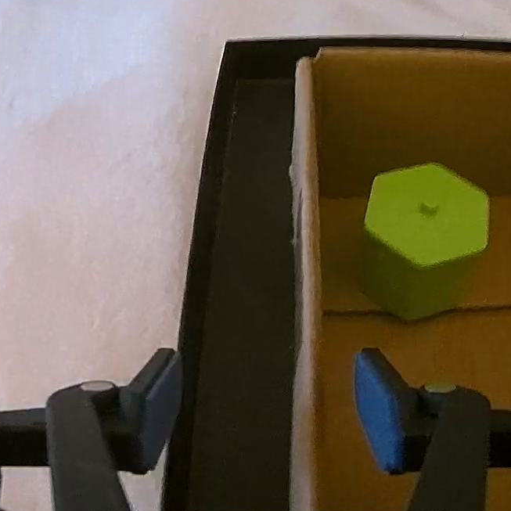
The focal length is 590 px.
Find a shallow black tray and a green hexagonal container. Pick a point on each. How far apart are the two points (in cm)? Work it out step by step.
Shallow black tray: at (230, 440), depth ≈ 25.0 cm
Green hexagonal container: at (426, 221), depth ≈ 24.0 cm
Gap across the image ≈ 12.9 cm
Depth gap = 25.0 - 24.0 = 1.0 cm
Distance = √(gap across the image² + depth gap²) = √(12.9² + 1.0²) = 12.9 cm
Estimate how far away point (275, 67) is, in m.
0.375
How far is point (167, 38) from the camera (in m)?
0.444
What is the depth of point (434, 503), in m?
0.065
